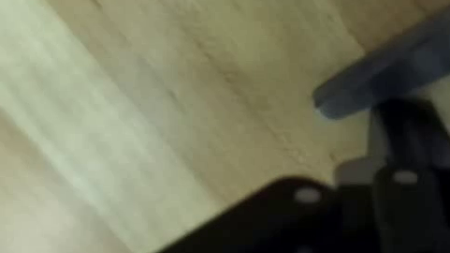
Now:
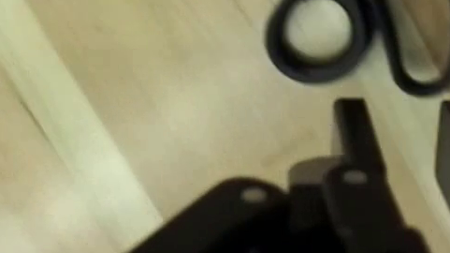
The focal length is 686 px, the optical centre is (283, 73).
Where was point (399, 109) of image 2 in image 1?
out of view
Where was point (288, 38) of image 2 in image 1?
out of view
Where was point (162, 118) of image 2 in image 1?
out of view
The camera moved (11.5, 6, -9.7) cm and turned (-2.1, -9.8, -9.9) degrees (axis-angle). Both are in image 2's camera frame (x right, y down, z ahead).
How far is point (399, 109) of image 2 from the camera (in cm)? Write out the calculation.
Same point in image 1: out of view, so can't triangulate
Estimated depth: about 25.8 cm
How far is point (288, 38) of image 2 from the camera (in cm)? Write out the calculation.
Same point in image 1: out of view, so can't triangulate
Estimated depth: about 25.8 cm
